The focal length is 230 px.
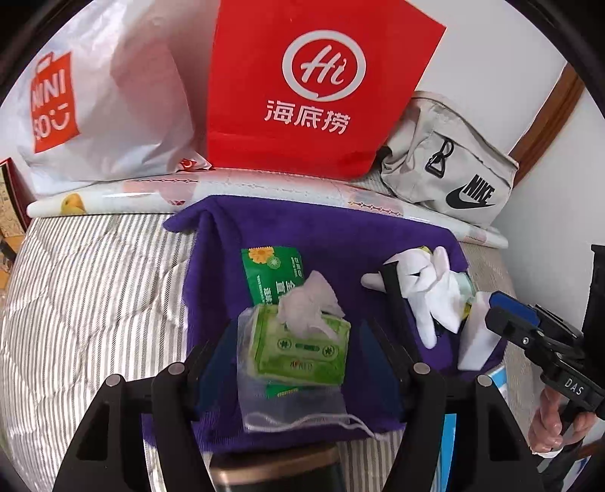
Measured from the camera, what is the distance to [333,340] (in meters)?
0.160

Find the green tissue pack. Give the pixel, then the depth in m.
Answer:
[302, 345], 0.151 m

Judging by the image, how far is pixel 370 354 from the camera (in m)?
0.096

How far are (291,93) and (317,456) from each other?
11.96 inches

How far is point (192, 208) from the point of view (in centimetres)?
18.5

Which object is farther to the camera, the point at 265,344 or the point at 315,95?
the point at 315,95

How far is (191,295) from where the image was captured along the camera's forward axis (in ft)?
0.508

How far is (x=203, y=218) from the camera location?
0.185 meters

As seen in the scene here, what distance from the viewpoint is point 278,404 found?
0.482 ft

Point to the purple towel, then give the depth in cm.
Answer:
[302,227], 23.3 cm

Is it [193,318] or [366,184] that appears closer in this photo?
[193,318]

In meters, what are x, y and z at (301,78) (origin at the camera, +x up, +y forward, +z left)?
(0.186, 0.179, -0.003)

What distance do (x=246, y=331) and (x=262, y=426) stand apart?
0.224ft

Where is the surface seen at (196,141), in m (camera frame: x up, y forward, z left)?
(0.154, 0.246, 0.130)

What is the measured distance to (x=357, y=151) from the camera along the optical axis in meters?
0.271

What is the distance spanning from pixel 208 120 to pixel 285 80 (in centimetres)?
9.8

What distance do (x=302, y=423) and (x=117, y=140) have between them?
0.943 ft

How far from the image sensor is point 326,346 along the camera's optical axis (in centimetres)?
15.6
